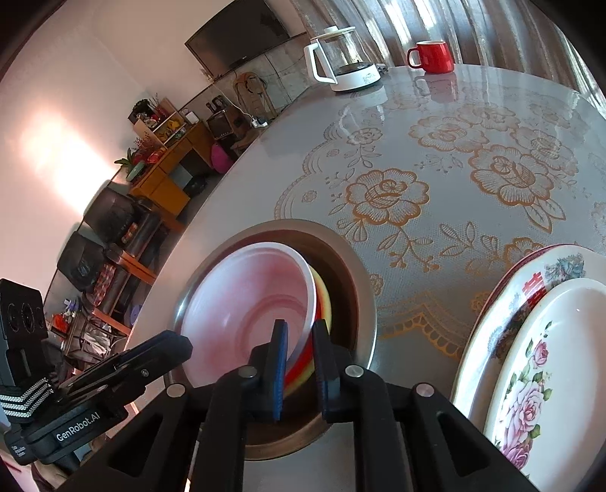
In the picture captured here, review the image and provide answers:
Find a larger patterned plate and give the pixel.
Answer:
(530,273)

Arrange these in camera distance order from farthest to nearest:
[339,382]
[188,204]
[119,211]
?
[188,204] > [119,211] > [339,382]

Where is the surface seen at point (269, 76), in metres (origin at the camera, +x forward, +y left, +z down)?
(1.589, 0.254, -1.703)

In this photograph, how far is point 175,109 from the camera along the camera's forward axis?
2212mm

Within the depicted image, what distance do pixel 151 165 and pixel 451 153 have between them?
2826 mm

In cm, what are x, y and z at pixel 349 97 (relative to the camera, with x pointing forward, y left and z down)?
(42.1, -11.7, -37.9)

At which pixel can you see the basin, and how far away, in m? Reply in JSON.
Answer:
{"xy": [359, 288], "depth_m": 0.124}

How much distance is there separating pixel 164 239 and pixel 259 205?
265.3 cm

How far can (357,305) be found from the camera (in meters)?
0.119

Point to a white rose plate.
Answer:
(548, 379)

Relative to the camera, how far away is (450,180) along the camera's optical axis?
19.0 centimetres

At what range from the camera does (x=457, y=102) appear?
0.835 feet

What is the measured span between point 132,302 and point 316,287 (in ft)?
9.017

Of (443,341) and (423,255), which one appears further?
(423,255)

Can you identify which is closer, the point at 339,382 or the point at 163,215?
the point at 339,382

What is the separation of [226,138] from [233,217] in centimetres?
240.5

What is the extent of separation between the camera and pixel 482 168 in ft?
0.580

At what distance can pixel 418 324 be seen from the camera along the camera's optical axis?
0.144 m

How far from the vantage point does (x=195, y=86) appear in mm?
1858

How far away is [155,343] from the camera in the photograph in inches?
5.87
